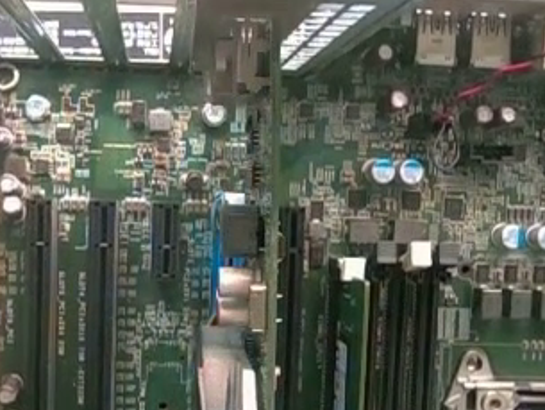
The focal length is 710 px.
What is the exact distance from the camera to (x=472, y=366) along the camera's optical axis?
0.25 m

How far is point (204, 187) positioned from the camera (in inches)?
9.25

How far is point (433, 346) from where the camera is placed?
9.71 inches

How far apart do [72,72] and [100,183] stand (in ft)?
0.12

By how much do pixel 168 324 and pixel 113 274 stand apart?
26 millimetres

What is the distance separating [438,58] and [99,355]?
146 millimetres

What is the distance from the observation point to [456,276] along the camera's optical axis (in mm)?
250

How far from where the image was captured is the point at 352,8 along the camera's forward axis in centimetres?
14.9

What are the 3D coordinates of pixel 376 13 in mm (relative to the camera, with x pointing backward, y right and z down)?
(-153, 21, -40)

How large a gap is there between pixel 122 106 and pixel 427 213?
0.11 metres

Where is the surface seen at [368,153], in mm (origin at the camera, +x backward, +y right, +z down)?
(-244, 32, -17)

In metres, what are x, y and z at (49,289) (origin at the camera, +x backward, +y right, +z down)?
(-0.225, -0.074, 0.028)

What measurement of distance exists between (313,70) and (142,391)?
12.0 centimetres

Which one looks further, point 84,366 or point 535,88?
point 535,88

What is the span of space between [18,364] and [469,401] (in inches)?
6.09

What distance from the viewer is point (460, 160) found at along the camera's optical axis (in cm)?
24.9

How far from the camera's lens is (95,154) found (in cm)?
22.9

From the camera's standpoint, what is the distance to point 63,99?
227mm

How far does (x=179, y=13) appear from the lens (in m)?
0.16
